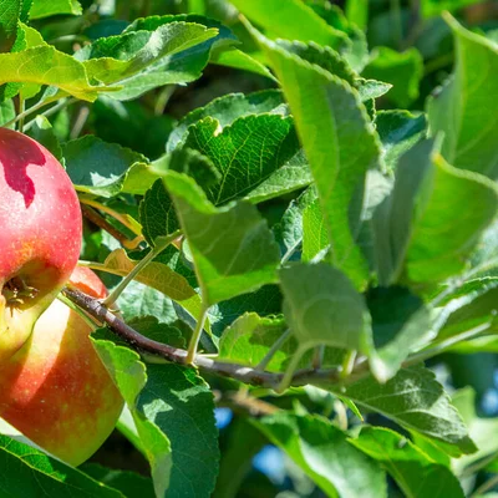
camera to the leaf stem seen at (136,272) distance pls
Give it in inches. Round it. 19 in
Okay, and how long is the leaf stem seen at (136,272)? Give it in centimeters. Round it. 3 cm
